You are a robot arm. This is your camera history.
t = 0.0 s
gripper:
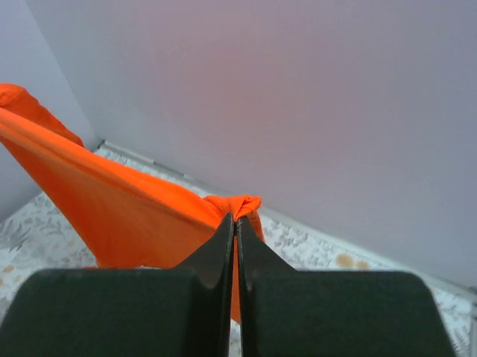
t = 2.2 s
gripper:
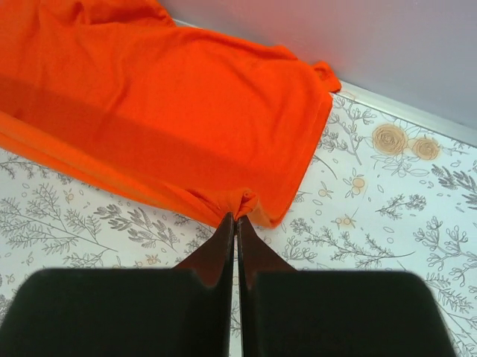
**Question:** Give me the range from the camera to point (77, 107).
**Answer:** 37.0 centimetres.

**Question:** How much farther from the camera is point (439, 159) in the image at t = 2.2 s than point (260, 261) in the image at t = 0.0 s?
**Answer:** 24.2 centimetres.

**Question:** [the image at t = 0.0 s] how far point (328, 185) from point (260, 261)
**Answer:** 57.3 centimetres.

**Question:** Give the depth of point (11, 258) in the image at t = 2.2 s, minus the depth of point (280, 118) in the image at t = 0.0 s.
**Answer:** -23.6 centimetres.

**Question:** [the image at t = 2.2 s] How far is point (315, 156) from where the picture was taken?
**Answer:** 34.1 centimetres.

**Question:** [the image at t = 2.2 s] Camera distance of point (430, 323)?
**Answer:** 3.0 centimetres.

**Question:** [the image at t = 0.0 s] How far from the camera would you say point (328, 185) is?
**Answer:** 62.7 centimetres.

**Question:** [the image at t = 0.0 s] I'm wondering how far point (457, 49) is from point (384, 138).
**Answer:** 16.1 centimetres.

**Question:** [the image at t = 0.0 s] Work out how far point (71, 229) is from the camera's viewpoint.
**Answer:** 77.5 centimetres.

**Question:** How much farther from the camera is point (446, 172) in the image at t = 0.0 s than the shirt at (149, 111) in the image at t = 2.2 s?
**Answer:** 10.9 centimetres.

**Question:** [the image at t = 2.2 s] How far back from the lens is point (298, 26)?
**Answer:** 33.6 centimetres.

